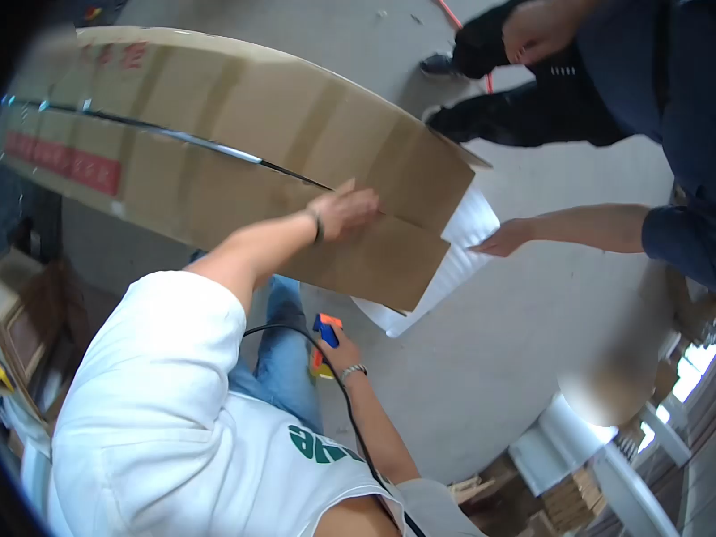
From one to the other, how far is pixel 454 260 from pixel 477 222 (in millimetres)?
140

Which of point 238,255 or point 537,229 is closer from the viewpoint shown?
point 238,255

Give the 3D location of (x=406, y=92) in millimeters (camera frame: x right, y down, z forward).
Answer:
(162, -651, 857)

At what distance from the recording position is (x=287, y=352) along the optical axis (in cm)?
62.7

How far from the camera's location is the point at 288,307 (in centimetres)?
78.6

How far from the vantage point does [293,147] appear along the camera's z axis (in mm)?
475

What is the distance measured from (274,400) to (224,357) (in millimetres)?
346

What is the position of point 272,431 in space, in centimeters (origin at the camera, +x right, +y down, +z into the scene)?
(-8.2, 14.7, 21.1)

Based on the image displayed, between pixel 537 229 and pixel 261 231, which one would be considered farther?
pixel 537 229

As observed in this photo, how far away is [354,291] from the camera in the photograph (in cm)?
66.1

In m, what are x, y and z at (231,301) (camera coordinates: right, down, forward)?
(-0.111, 0.028, 0.223)

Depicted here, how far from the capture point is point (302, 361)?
0.619 meters

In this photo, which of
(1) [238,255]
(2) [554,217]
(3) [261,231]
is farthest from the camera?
(2) [554,217]

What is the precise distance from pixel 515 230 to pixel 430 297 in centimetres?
44.0

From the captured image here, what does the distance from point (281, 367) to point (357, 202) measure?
1.319 feet

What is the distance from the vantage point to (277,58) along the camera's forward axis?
0.377 metres

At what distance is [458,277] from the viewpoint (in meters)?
0.877

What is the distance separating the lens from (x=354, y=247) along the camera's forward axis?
23.87 inches

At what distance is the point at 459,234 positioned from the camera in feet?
2.608

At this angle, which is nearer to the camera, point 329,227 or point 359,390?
point 359,390

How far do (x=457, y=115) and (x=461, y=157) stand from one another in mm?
247

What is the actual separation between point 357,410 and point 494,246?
430mm

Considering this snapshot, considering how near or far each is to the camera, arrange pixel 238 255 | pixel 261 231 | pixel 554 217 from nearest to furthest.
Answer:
pixel 238 255
pixel 261 231
pixel 554 217
